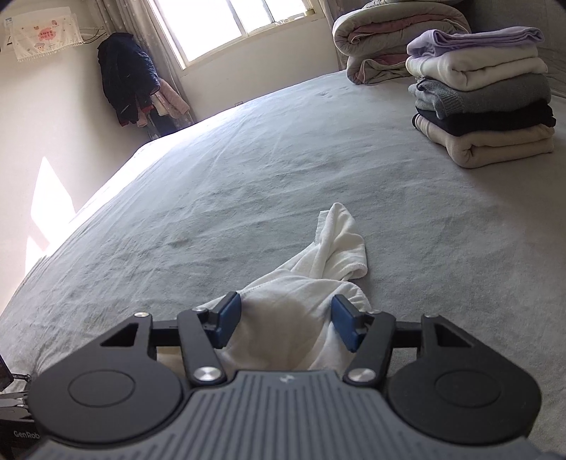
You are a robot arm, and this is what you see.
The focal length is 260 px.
Operator: what is distance of point [87, 77] to the camera
(A) 1096.4 centimeters
(B) 308.0 centimeters
(C) 581.2 centimeters
(D) 163.3 centimeters
Robot: D
Operator: how far is it the crumpled white cotton garment at [301, 304] to point [429, 211]
(A) 39.2 centimeters
(B) 27.0 centimeters
(C) 12.8 centimeters
(D) 18.6 centimeters
Robot: D
Operator: Check which of point [274, 216] and the crumpled white cotton garment at [301, 304] is farther from the camera.
(A) point [274, 216]
(B) the crumpled white cotton garment at [301, 304]
Robot: A
Operator: Checking: how far is point [347, 314] from my camera right now?
(A) 10.3 centimeters
(B) 5.3 centimeters
Robot: A
